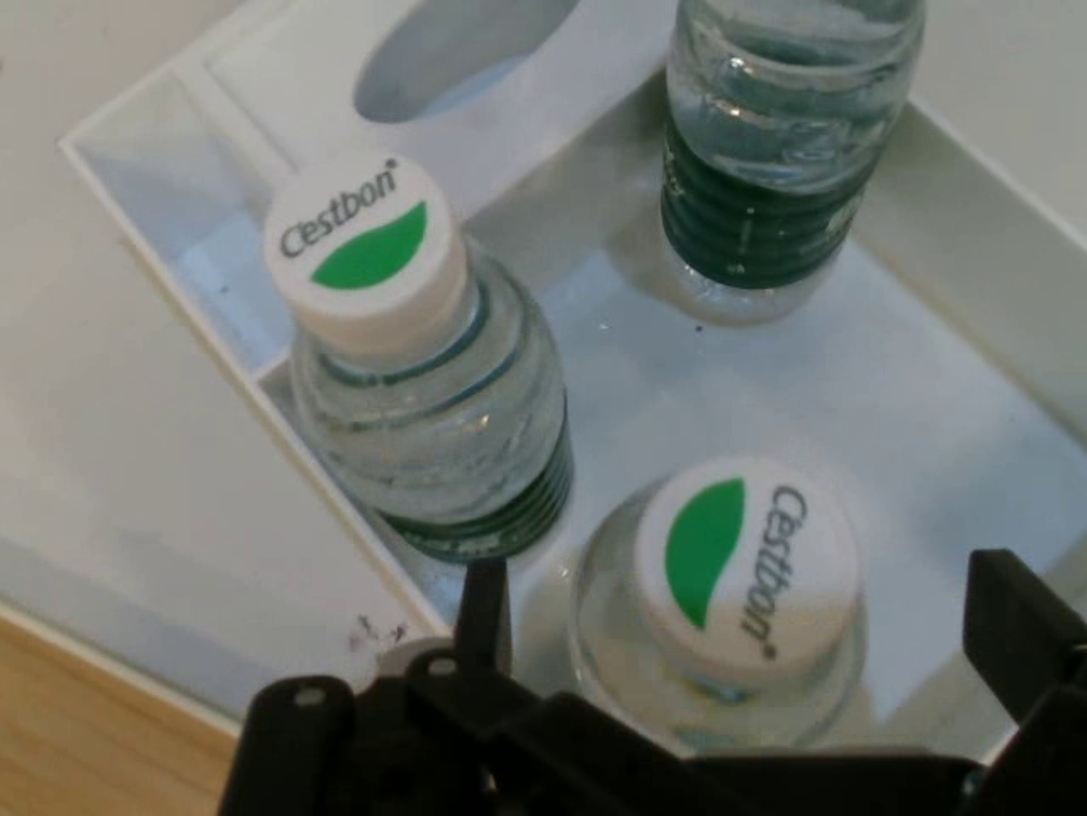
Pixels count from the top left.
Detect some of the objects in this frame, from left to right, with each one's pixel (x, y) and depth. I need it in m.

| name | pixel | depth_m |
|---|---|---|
| clear plastic water bottle | [425, 378] | 0.191 |
| clear plastic water bottle | [719, 607] | 0.144 |
| clear plastic water bottle | [783, 113] | 0.244 |
| white plastic storage box | [936, 383] | 0.348 |

